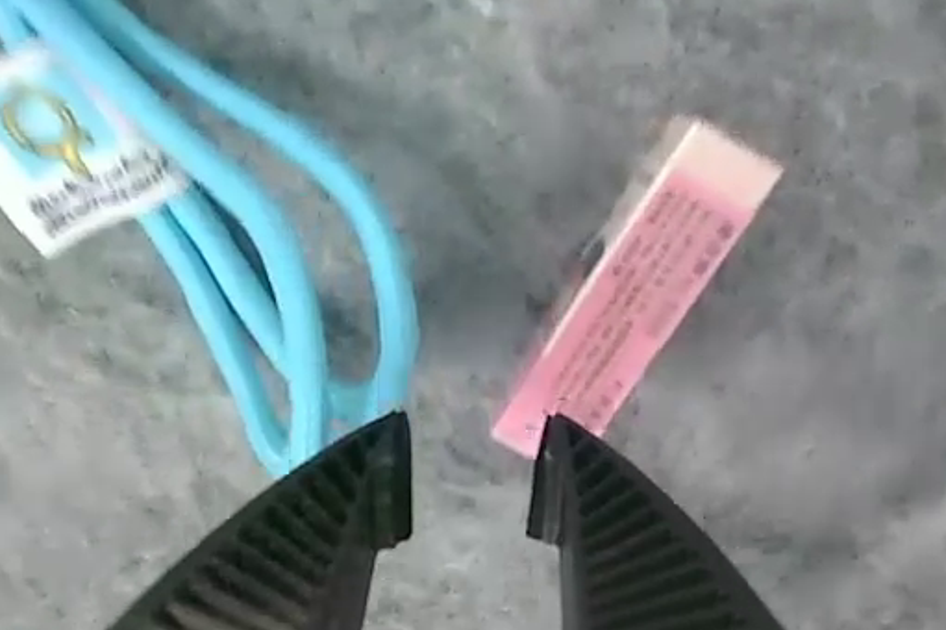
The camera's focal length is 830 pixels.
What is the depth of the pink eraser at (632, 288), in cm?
13.3
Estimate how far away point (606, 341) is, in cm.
13.5
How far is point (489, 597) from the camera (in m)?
0.164
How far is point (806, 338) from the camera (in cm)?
14.5
